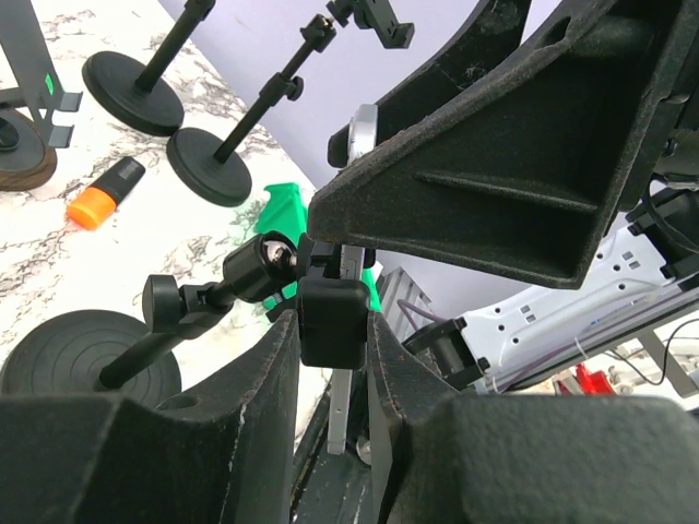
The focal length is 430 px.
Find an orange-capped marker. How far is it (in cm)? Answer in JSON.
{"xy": [95, 204], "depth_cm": 35.6}
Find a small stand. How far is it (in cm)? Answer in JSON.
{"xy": [129, 87], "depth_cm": 47.4}
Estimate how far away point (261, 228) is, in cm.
53.0
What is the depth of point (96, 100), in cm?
44.8
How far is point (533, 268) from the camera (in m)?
0.122
